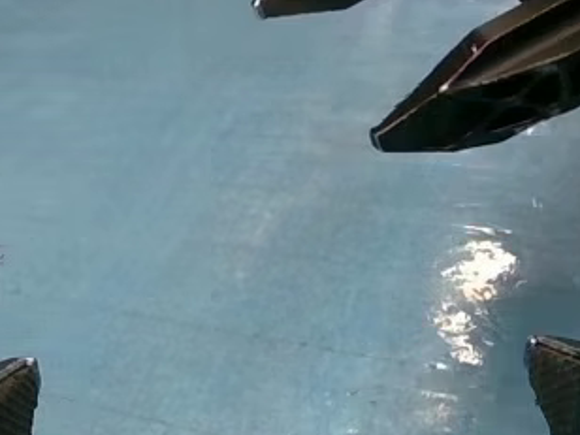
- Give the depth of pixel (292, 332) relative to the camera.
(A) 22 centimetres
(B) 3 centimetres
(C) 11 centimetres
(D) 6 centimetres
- A
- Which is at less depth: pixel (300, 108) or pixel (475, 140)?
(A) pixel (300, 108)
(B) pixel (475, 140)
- B
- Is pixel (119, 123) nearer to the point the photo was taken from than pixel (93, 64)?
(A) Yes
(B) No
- A
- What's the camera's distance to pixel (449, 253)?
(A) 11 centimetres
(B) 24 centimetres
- B
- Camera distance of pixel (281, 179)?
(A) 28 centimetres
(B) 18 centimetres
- A
